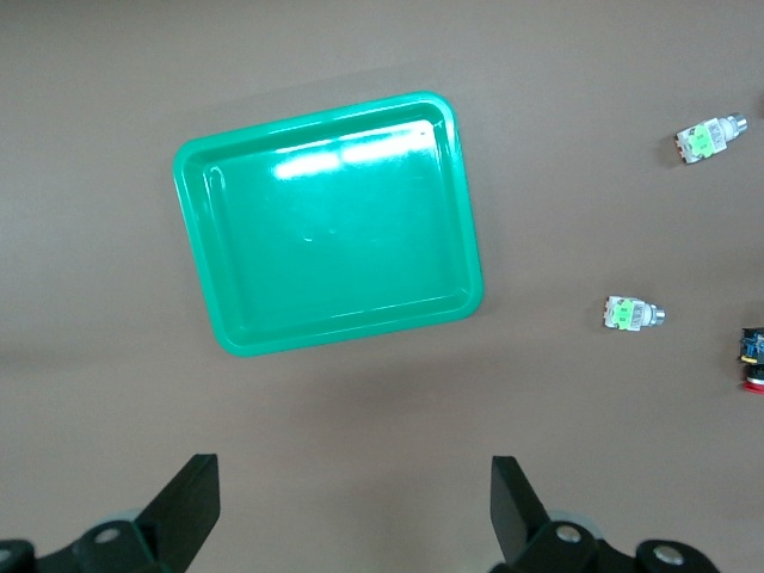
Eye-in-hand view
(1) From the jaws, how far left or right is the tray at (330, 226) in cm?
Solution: left by 5.9
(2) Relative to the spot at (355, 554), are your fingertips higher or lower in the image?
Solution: higher
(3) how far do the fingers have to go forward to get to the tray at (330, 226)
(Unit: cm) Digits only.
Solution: 41.4
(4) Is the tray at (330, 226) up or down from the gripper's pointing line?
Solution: up
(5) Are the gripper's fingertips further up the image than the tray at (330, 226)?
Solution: no
